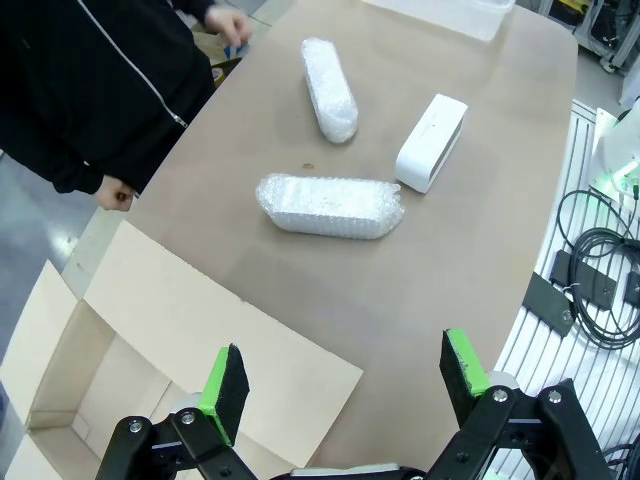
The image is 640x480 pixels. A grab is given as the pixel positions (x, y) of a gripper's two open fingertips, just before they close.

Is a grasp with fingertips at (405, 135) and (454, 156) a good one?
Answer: Yes

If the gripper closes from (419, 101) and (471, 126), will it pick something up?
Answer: No

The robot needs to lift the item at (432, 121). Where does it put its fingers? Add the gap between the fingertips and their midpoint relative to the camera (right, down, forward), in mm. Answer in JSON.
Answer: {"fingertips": [[404, 129], [460, 153]], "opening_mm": 85, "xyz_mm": [155, -142, 468]}

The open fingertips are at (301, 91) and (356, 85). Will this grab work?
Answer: Yes

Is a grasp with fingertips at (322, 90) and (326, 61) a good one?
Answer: No

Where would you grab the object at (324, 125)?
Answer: [[305, 89], [350, 78]]

